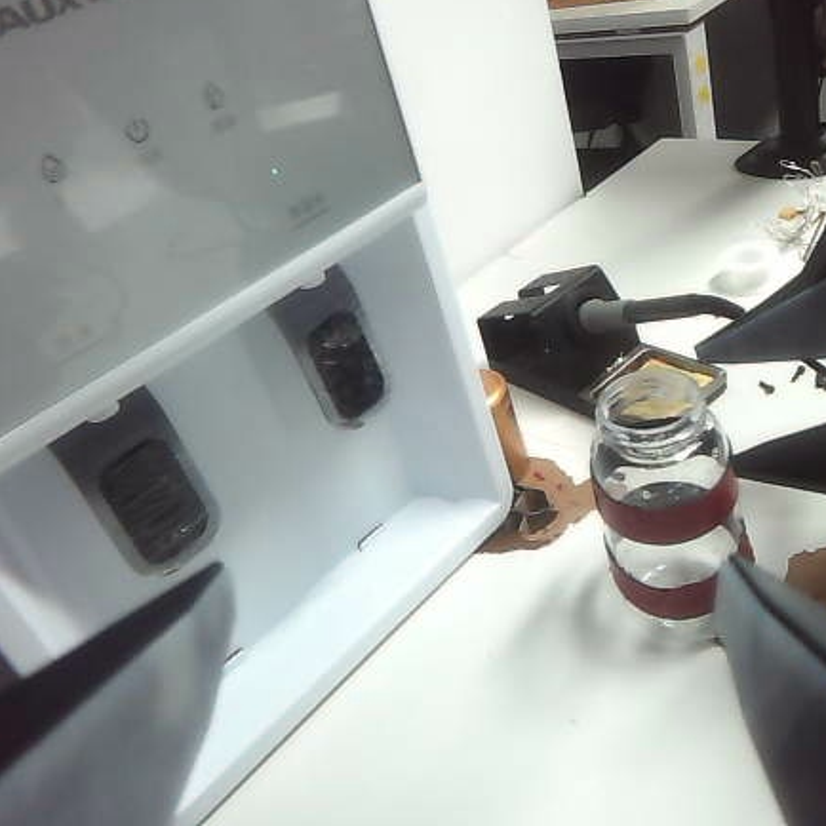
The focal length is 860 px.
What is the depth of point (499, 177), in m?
0.773
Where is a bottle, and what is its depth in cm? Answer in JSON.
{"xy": [663, 474], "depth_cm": 36.0}
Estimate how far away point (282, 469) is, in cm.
43.8
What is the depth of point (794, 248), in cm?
67.0
